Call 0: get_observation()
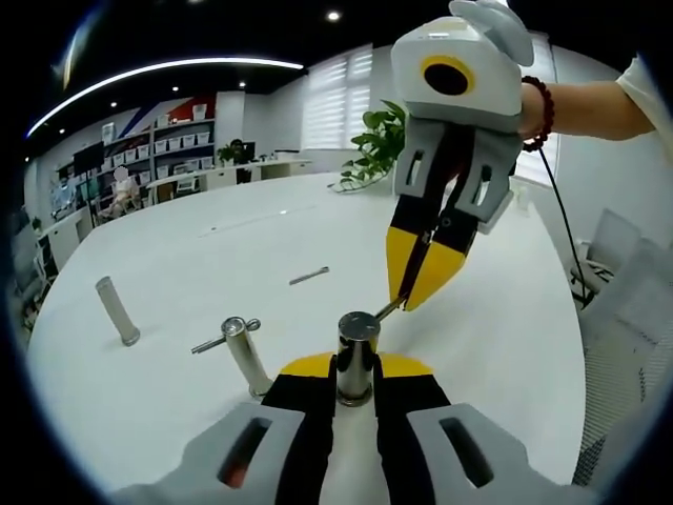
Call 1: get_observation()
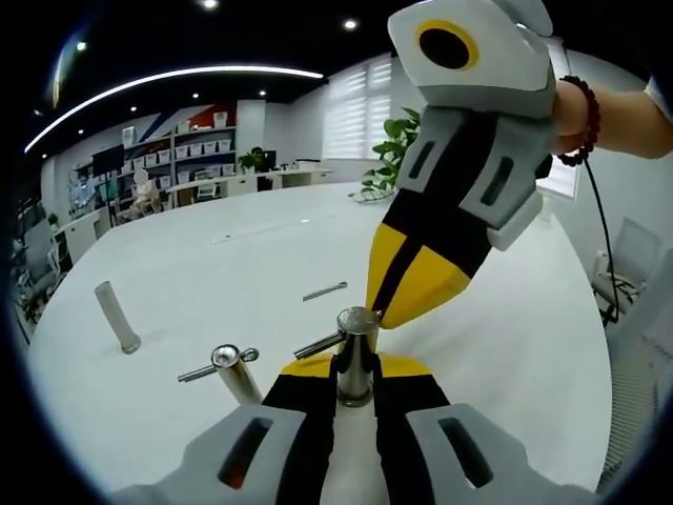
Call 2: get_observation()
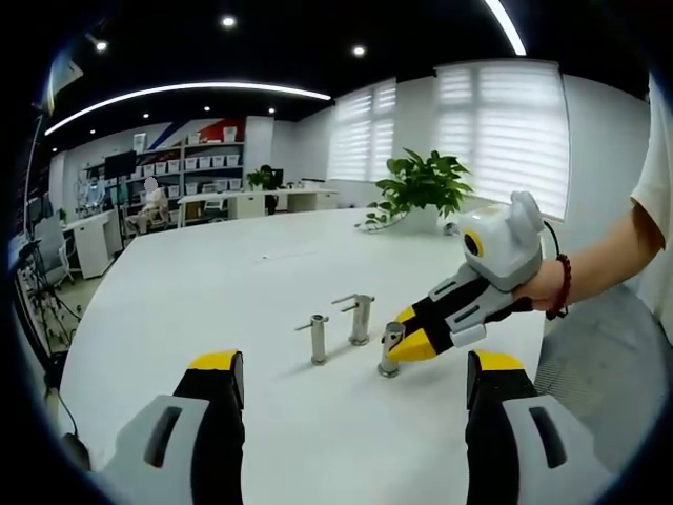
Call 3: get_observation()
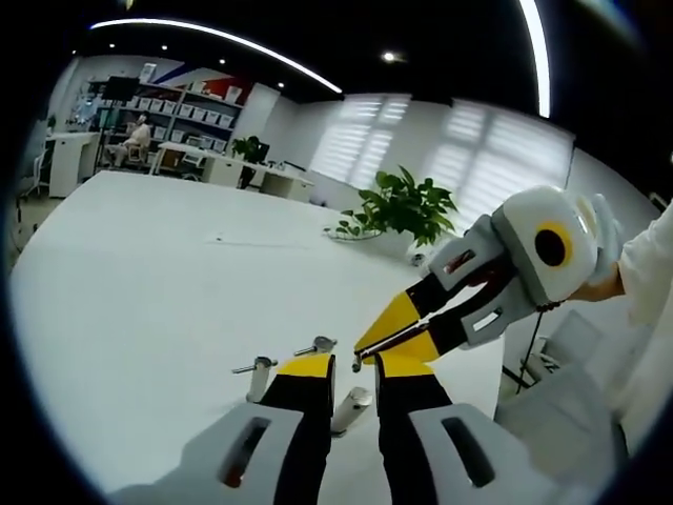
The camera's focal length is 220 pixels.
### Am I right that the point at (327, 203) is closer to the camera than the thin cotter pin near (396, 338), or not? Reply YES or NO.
NO.

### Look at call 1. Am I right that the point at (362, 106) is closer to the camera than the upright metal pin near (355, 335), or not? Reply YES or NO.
NO.

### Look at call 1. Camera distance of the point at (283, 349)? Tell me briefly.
Looks like 15.4cm.

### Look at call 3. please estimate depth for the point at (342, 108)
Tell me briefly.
It's 371.9cm away.

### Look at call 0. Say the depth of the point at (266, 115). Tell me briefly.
Its depth is about 445.5cm.

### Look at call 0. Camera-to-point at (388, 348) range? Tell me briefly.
16.1cm.

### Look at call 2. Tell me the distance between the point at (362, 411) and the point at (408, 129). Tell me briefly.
Best guess: 324.1cm.

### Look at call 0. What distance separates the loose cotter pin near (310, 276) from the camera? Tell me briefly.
Maybe 25.1cm.

